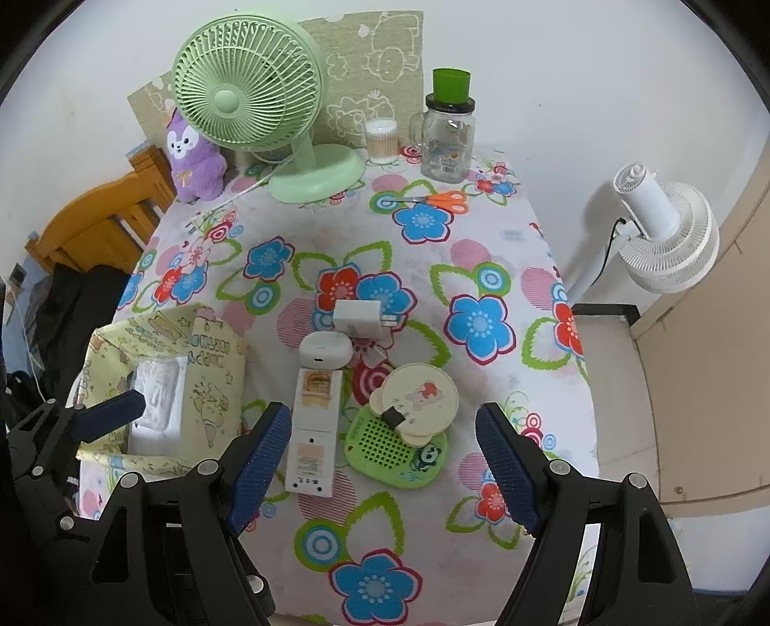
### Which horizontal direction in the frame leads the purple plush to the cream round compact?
Right.

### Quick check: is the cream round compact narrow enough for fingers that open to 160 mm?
Yes.

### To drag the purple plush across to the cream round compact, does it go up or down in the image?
Down.

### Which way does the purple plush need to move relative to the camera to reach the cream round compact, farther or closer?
Closer.

